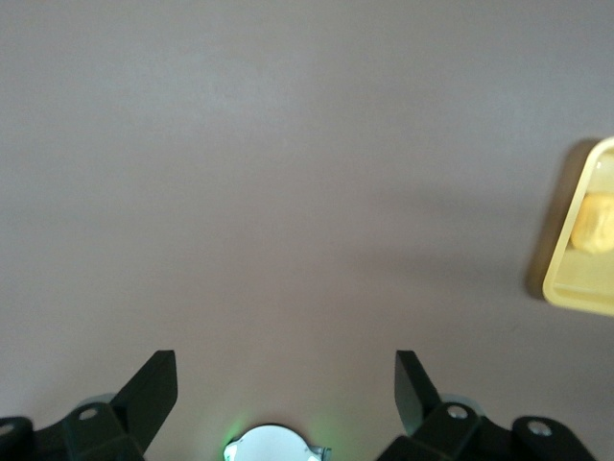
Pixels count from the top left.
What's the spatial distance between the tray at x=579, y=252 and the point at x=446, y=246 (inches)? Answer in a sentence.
The distance is about 8.2 inches.
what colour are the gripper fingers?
the gripper fingers are black.
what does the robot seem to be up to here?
it's hard to say, but the open gripper is over a mostly bare surface and isn't holding anything.
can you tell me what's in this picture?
a plain greyish surface seen from above, with two dark gripper fingers and a rounded white part at the bottom, and a yellow dish with a yellowish lump in it at the right edge.
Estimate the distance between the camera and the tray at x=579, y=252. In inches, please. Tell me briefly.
Close to 22.9 inches.
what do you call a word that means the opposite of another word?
an antonym
